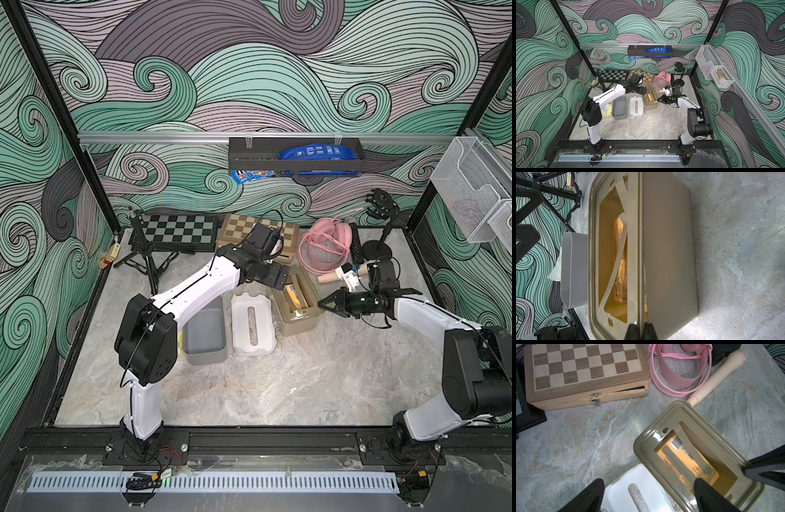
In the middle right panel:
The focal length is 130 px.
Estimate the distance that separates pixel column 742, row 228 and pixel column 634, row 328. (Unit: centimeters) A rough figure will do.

Around 13 centimeters.

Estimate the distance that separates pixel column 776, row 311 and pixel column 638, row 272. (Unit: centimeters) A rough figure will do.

Around 12 centimeters.

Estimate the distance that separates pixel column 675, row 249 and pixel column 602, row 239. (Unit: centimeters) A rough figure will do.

Around 11 centimeters.

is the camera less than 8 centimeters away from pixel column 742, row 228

Nope.

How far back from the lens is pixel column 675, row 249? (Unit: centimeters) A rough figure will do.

Around 14 centimeters.

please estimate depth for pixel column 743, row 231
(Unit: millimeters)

Around 136 millimeters.

